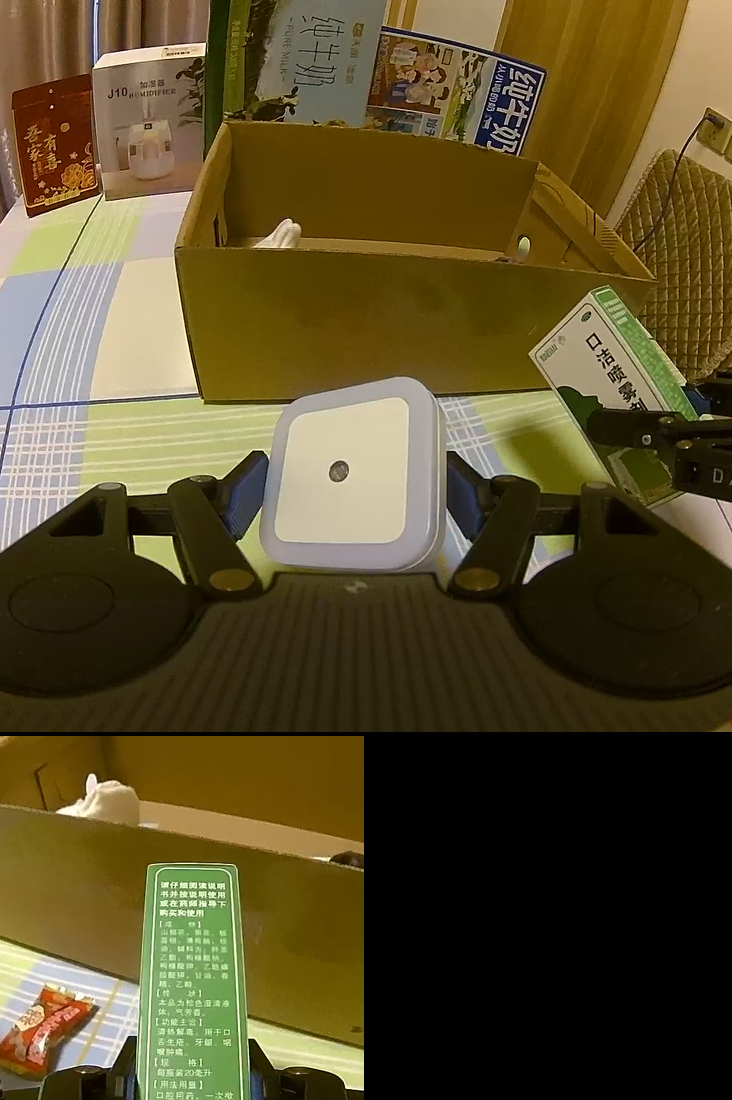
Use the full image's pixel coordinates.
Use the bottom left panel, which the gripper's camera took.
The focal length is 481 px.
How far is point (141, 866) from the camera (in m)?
0.236
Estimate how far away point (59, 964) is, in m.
0.340
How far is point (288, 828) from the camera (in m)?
0.431
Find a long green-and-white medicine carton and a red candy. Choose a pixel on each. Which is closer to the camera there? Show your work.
Long green-and-white medicine carton: pixel (192, 1023), depth ~ 11.8 cm
Red candy: pixel (41, 1029), depth ~ 27.9 cm
Comparison: 11.8 < 27.9
Closer to the camera: long green-and-white medicine carton
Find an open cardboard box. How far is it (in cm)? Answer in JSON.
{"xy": [341, 961], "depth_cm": 22.8}
